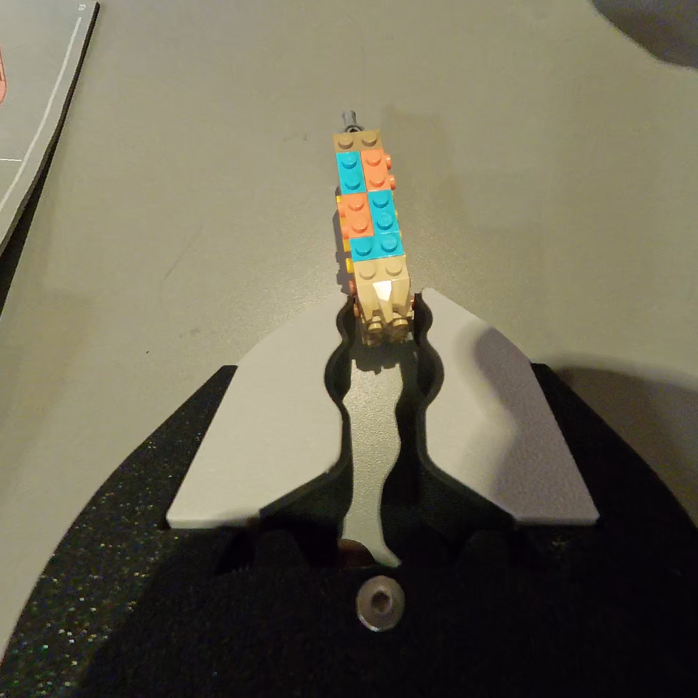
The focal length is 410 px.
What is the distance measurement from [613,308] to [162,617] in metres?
0.178

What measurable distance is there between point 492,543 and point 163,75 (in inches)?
8.81

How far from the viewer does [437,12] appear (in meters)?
0.201

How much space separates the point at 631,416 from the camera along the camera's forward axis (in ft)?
0.487

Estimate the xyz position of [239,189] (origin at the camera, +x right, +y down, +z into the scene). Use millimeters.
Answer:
(-45, -67, 171)

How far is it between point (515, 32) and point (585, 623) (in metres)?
0.260

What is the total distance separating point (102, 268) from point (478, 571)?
0.540 feet

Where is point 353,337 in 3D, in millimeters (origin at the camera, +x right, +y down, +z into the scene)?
(2, -4, 126)

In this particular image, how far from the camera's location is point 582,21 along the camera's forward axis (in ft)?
0.666

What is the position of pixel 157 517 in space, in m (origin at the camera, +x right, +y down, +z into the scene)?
(-0.029, 0.026, 0.068)

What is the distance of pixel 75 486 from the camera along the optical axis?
14.2cm

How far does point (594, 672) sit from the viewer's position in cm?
4.4

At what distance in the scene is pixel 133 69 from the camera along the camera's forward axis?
0.186 metres

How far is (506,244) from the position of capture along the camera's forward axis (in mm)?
167

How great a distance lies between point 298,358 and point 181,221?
0.337ft

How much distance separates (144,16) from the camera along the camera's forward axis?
0.194m

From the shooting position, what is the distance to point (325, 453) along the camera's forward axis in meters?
0.076
